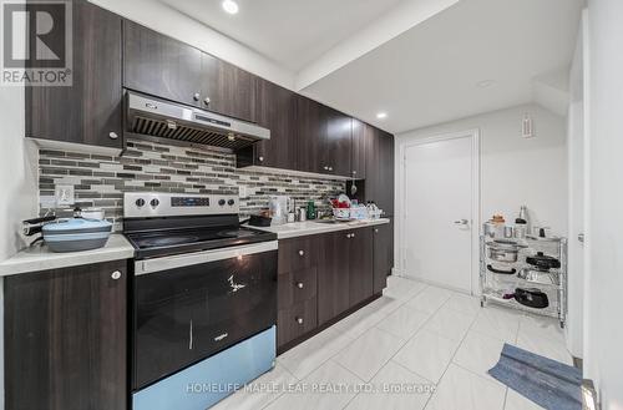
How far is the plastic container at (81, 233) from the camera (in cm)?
97.3
